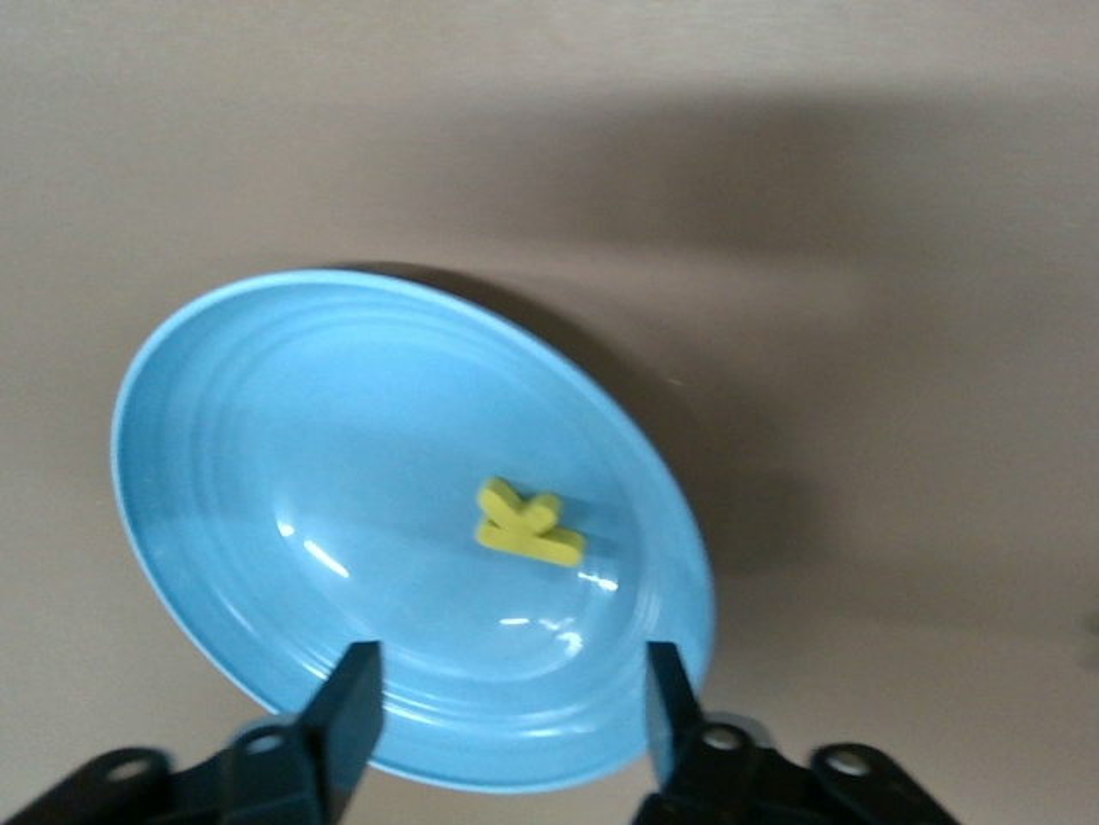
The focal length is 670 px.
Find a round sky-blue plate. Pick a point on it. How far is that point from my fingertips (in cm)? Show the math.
Where the fingertips would meet: pixel (513, 671), depth ≈ 16.4 cm
Round sky-blue plate: pixel (224, 464), depth ≈ 22.4 cm
Ahead = object depth - fingertip depth = 22.4 - 16.4 = 6.0 cm
Right of the fingertips ≈ -10.1 cm
Down from the fingertips ≈ -4.7 cm
Straight-line distance = √(ahead² + right² + down²) = √(6.0² + (-10.1)² + (-4.7)²) = 12.7 cm
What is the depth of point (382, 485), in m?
0.215
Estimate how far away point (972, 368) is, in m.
0.164
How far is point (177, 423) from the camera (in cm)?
21.3
